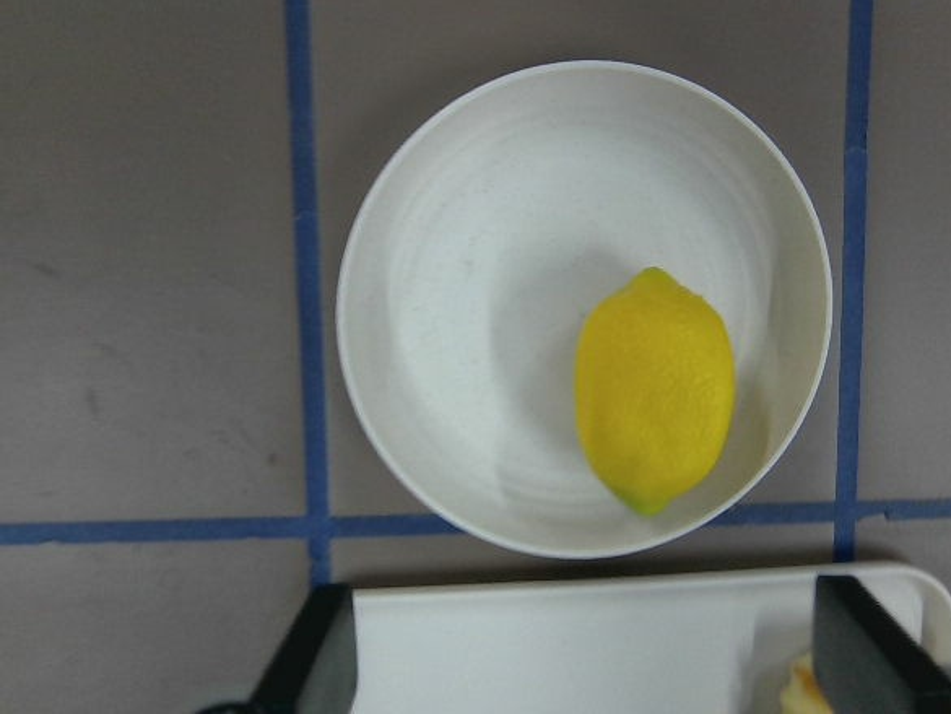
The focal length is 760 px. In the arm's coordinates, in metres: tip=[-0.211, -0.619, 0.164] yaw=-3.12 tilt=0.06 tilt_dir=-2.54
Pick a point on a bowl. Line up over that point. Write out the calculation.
Bowl: at (573, 176)
Where the gripper would land: (532, 426)
Error right in the image ≈ 0.019 m
Error up in the image ≈ 0.107 m
Image right, in the arm's axes = (cos(yaw), sin(yaw)) = (cos(-3.12), sin(-3.12)) = (-1.000, -0.022)
Image up, in the arm's axes = (-sin(yaw), cos(yaw)) = (0.022, -1.000)
Move = error right × image right + error up × image up = 0.019 × (-1.000, -0.022) + 0.107 × (0.022, -1.000) = (-0.017, -0.107) m
Target = tip + move = (-0.211, -0.619) + (-0.017, -0.107) = (-0.228, -0.726) m
Length of the move = √((-0.017)² + (-0.107)²) = 0.108 m
Lined up already (within 0.02 m)? 0.108 ≥ 0.02, so no
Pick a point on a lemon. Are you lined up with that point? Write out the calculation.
Lemon: at (655, 381)
Where the gripper would land: (532, 426)
Error right in the image ≈ 0.042 m
Error up in the image ≈ 0.027 m
Image right, in the arm's axes = (cos(yaw), sin(yaw)) = (cos(-3.12), sin(-3.12)) = (-1.000, -0.022)
Image up, in the arm's axes = (-sin(yaw), cos(yaw)) = (0.022, -1.000)
Move = error right × image right + error up × image up = 0.042 × (-1.000, -0.022) + 0.027 × (0.022, -1.000) = (-0.041, -0.028) m
Target = tip + move = (-0.211, -0.619) + (-0.041, -0.028) = (-0.252, -0.647) m
Length of the move = √((-0.041)² + (-0.028)²) = 0.050 m
Lined up (within 0.02 m)? 0.050 ≥ 0.02, so no
